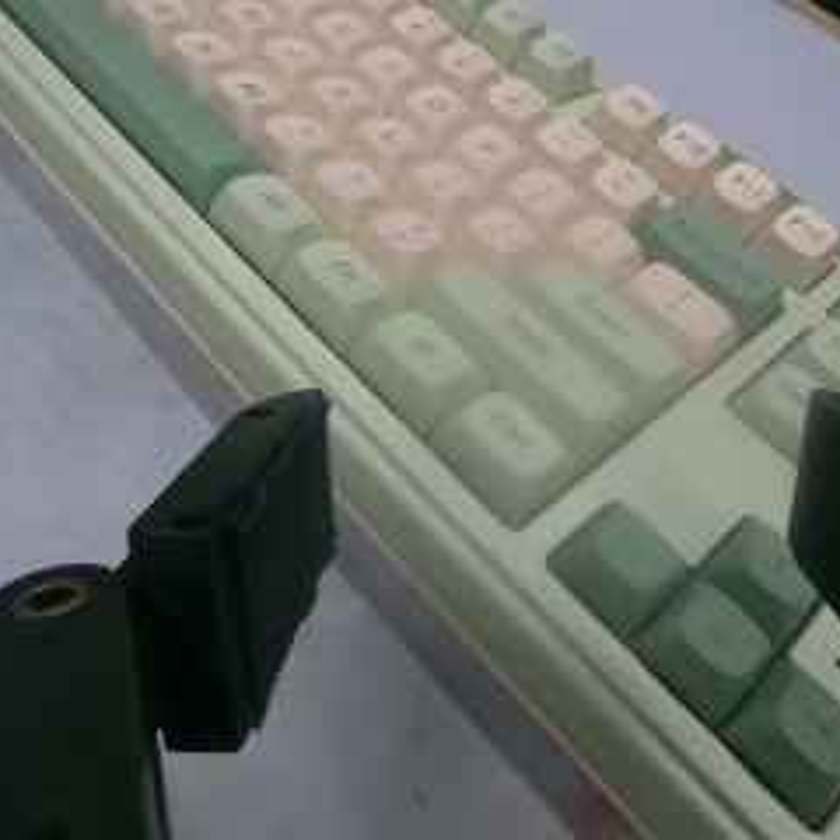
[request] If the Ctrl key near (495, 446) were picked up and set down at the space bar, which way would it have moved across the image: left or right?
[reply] left
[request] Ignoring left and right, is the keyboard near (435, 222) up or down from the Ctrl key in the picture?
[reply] up
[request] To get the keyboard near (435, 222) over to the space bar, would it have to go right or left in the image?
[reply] left
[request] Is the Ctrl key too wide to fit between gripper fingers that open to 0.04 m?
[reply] no
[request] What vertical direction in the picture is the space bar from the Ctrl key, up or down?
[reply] up
